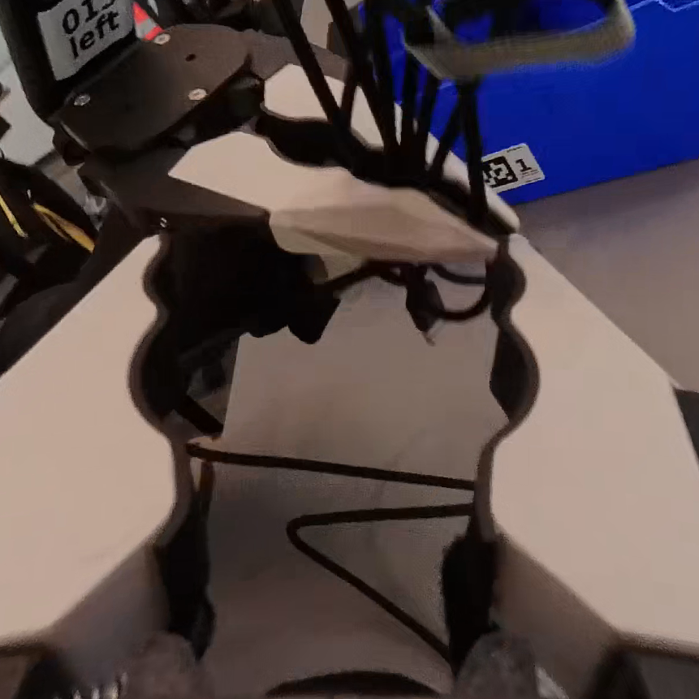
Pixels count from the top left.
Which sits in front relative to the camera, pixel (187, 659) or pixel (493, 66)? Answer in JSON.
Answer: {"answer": "pixel (187, 659)"}
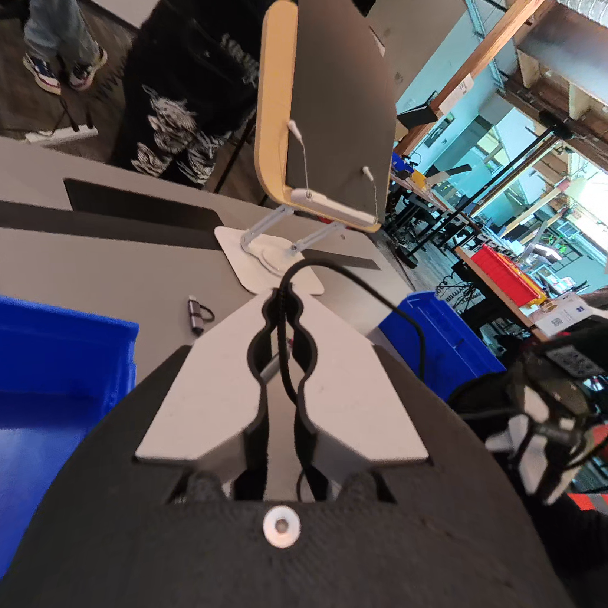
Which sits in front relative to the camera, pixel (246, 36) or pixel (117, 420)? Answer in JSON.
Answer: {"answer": "pixel (117, 420)"}
